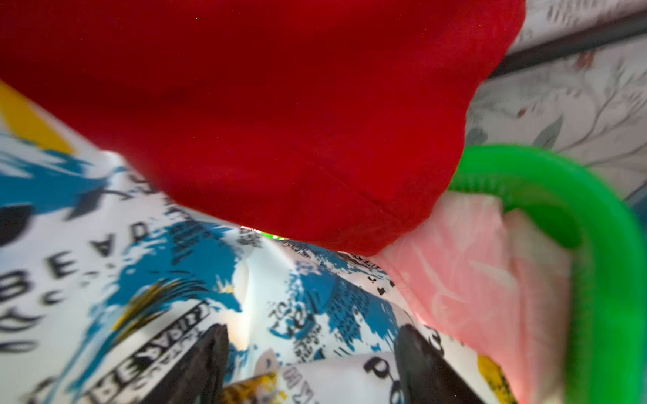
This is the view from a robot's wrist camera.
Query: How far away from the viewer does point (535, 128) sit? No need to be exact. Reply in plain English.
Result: I'd say 23 centimeters.
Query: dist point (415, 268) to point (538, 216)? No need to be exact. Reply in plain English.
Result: I get 10 centimeters.
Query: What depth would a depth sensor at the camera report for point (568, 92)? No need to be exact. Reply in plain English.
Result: Looks like 22 centimeters.
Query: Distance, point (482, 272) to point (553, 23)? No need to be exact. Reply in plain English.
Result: Roughly 22 centimeters.
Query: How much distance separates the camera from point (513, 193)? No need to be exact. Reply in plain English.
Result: It's roughly 19 centimeters from the lens.
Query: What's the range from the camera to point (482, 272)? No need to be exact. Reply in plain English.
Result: Estimated at 19 centimeters.
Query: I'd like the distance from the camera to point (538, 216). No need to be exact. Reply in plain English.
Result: I'd say 20 centimeters.
